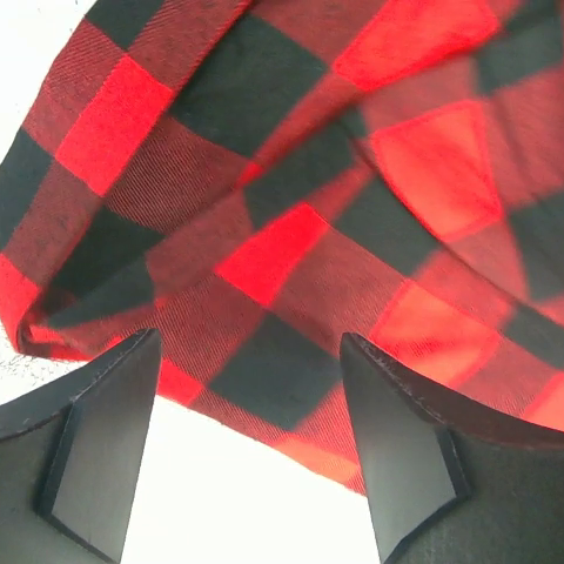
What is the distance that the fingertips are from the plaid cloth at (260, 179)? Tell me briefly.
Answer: About 5.5cm from the plaid cloth.
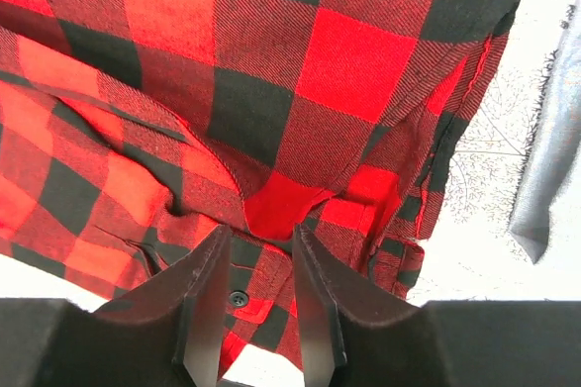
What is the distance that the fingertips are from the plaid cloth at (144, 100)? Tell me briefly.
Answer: About 8.1cm from the plaid cloth.
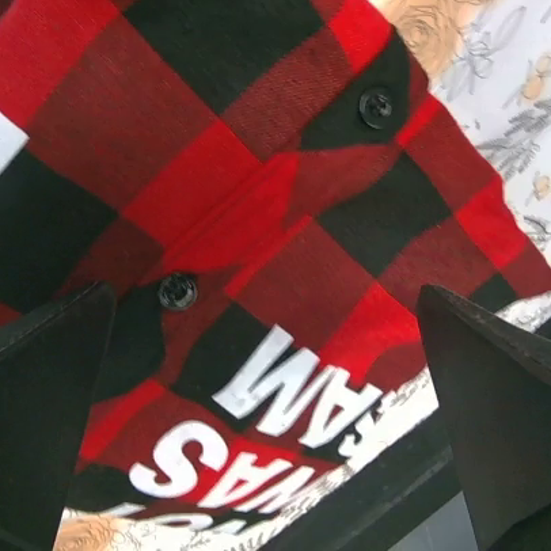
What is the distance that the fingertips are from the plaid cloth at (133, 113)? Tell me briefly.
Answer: About 6.0cm from the plaid cloth.
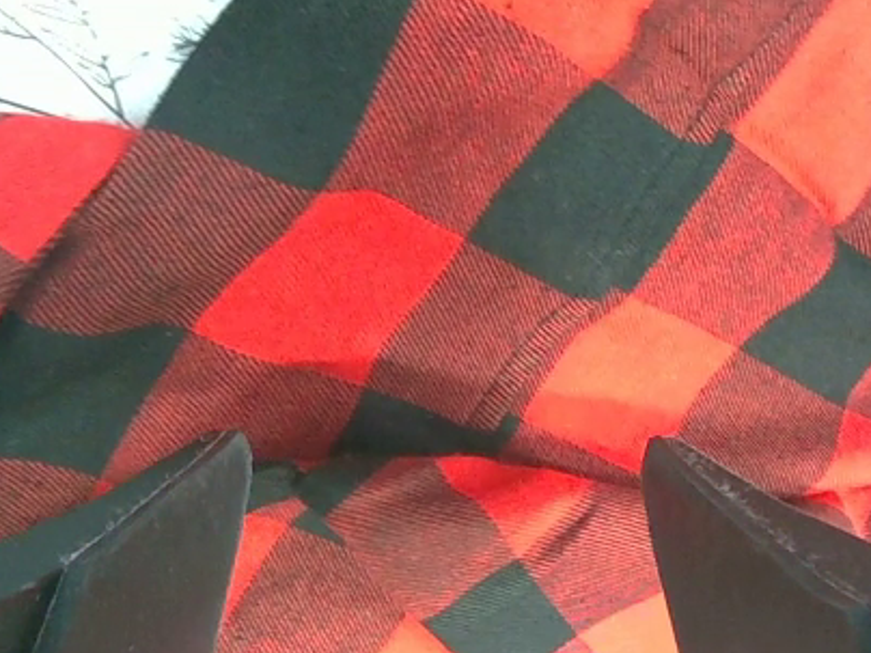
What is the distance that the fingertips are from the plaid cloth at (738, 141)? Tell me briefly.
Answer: About 9.2cm from the plaid cloth.
